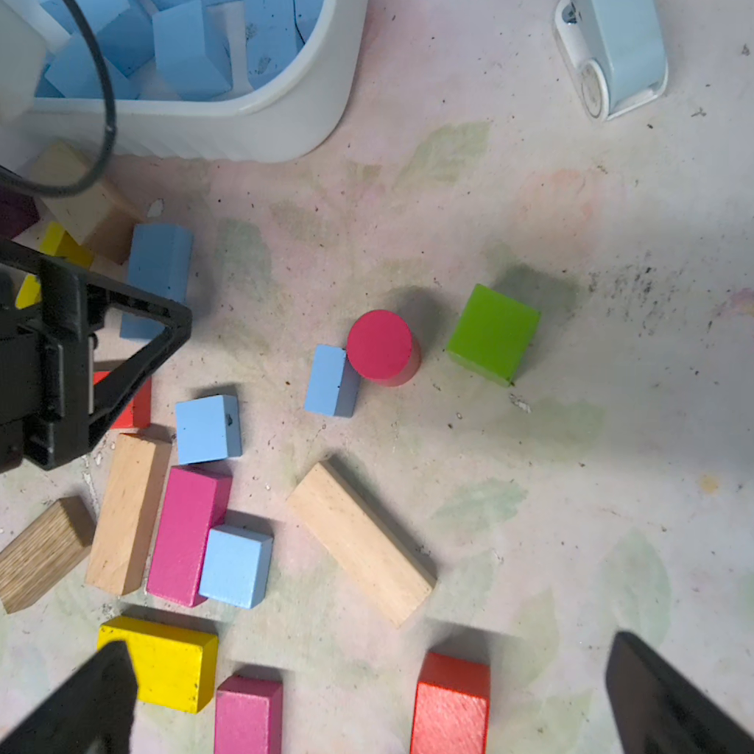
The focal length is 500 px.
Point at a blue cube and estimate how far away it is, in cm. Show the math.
Location: (236, 548)
Endpoints: (204, 561), (267, 572)
Span in the image = √((267 - 204)² + (572 - 561)²) = 64 px
True span ≈ 3.2 cm
Depth = focal length · true span / span in the image = 500 · 3.2 / 64 = 25.0 cm
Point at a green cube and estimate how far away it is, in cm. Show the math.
Location: (496, 325)
Endpoints: (475, 371), (510, 298)
Span in the image = √((510 - 475)² + (371 - 298)²) = 81 px
True span ≈ 3.2 cm
Depth = focal length · true span / span in the image = 500 · 3.2 / 81 = 19.8 cm
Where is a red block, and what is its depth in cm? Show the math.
Location: (452, 690)
Endpoints: (414, 710), (488, 718)
Span in the image = √((488 - 414)² + (718 - 710)²) = 74 px
True span ≈ 2.9 cm
Depth = focal length · true span / span in the image = 500 · 2.9 / 74 = 19.6 cm
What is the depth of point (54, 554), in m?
0.266
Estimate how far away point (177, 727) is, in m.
0.253
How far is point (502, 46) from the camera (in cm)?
25.1
